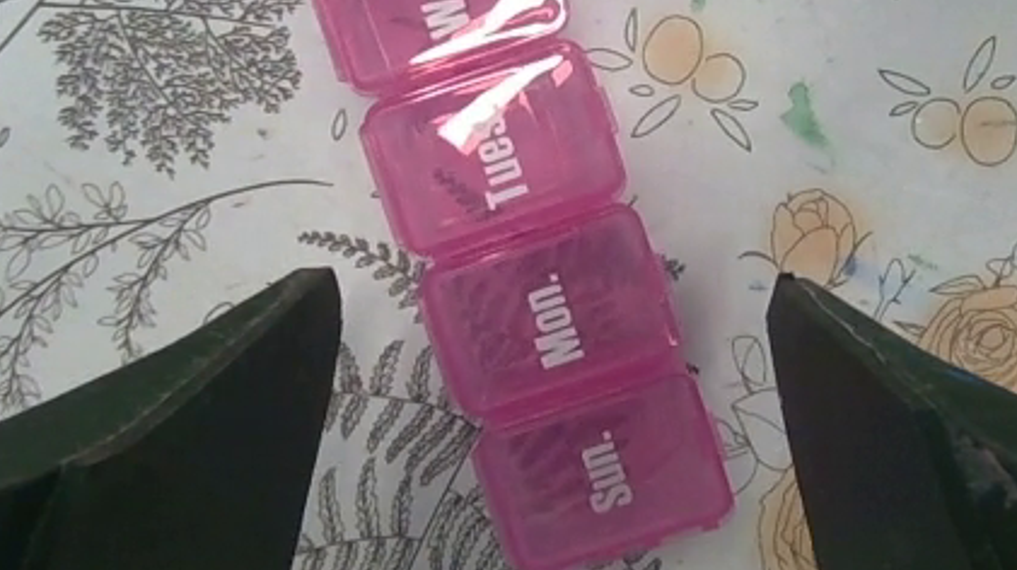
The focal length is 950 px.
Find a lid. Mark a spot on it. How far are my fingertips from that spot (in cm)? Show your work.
Where the fingertips would meet: at (554, 297), depth ≈ 14.9 cm
Lid: at (590, 486), depth ≈ 15.7 cm
Ahead = object depth - fingertip depth = 15.7 - 14.9 = 0.8 cm
Right of the fingertips ≈ 0.6 cm
Down from the fingertips ≈ 3.2 cm
Straight-line distance = √(ahead² + right² + down²) = √(0.8² + 0.6² + 3.2²) = 3.4 cm
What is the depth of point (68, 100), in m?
0.18
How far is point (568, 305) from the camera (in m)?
0.15
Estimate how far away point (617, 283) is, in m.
0.15
